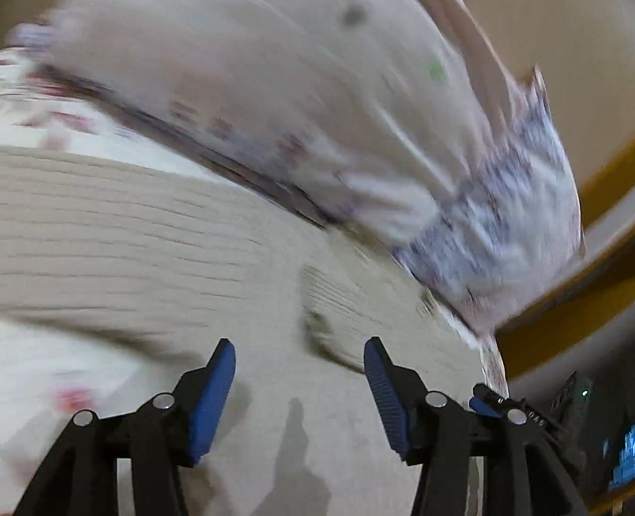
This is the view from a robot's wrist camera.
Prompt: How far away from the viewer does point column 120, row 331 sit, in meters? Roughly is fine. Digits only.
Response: 0.12

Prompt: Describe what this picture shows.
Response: A black gripper with blue pads is held over a beige ribbed piece of fabric on what looks like a bed, with floral-patterned pillows behind it.

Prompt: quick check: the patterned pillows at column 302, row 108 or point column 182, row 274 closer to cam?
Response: point column 182, row 274

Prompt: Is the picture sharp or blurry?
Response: The picture is somewhat blurry, especially around the fabric in the background.

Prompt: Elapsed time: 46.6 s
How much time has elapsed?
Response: The elapsed time is 46.6 seconds.

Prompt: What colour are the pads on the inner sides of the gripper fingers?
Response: Blue

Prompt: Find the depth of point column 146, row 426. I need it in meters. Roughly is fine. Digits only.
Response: 0.06

